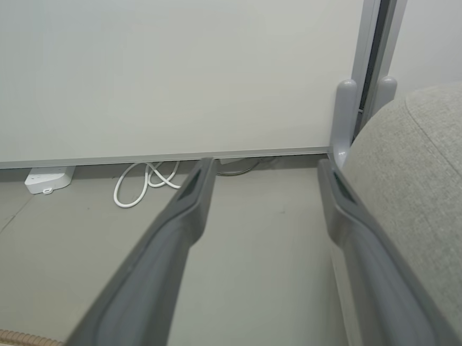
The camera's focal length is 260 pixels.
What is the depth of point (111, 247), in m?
0.50
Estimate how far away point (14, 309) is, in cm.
40.1
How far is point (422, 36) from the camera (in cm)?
46.9
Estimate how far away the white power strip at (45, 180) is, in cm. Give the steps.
Real span: about 10.5 cm
Edge pixels: (25, 181), (71, 179)
Span in pixels = sqrt((71 - 25)^2 + (181 - 179)^2) = 46 px
Distance from the camera = focal length * real span / span in pixels = 260 * 10.5 / 46 = 59.3 cm
